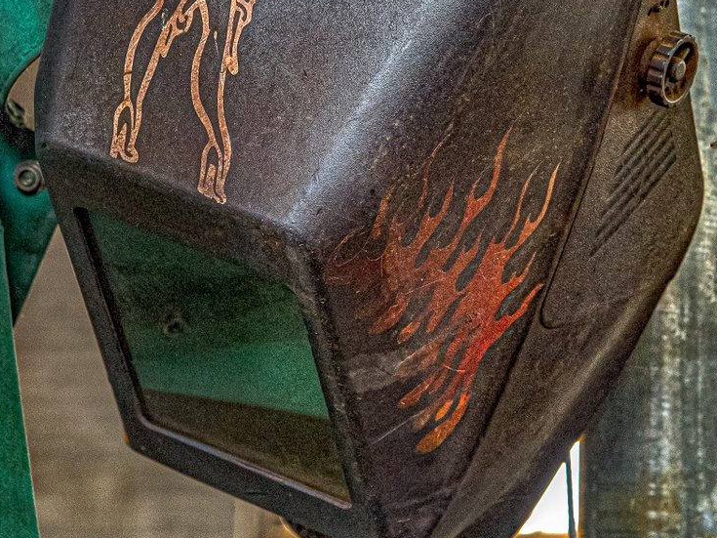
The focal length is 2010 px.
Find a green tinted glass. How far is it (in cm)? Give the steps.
Pixel: (219, 352)
Edges: (90, 214), (347, 497)
Size in the image = sqrt((347 - 90)**2 + (497 - 214)**2) = 382 px
True size ~ 14.0 cm
Distance = focal length * true size / size in the image = 2010 * 14.0 / 382 = 73.7 cm
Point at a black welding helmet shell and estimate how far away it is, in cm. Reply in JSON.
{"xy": [359, 145], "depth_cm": 65.6}
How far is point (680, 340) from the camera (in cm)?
84.7
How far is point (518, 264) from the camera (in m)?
0.69
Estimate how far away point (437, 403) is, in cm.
69.6
